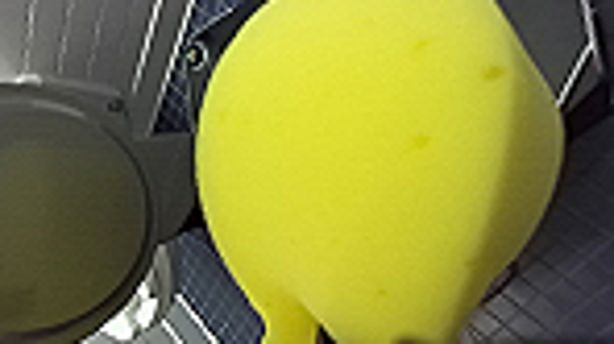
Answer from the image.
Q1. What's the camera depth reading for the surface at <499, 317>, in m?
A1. 0.762 meters

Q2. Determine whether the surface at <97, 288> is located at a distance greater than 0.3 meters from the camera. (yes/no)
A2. no

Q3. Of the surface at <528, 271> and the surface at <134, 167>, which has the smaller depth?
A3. the surface at <134, 167>

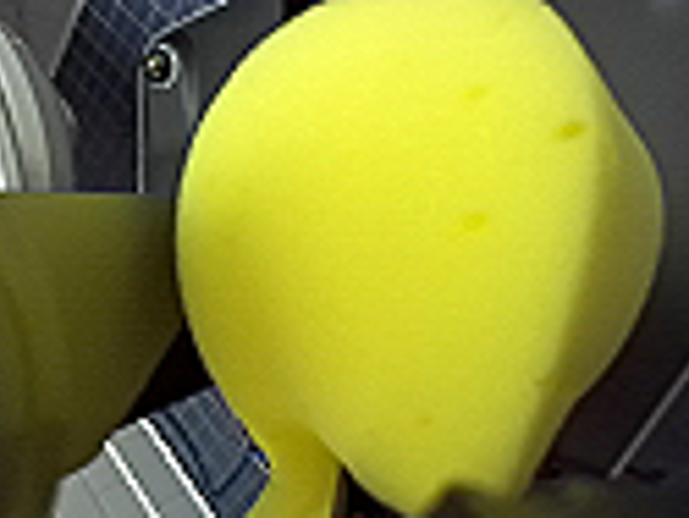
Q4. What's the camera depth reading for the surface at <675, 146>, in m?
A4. 0.350 meters

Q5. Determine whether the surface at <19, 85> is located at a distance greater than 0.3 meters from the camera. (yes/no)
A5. yes

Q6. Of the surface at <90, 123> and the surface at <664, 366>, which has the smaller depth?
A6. the surface at <664, 366>

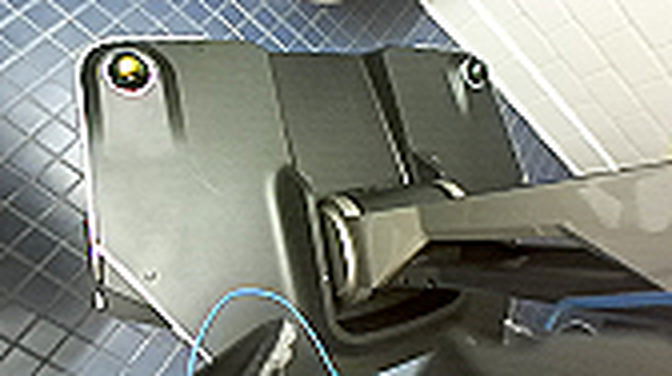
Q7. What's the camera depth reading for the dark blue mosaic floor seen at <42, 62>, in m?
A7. 0.628 meters

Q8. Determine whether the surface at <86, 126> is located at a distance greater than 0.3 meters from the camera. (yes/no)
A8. yes

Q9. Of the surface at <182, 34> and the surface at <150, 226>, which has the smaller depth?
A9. the surface at <150, 226>

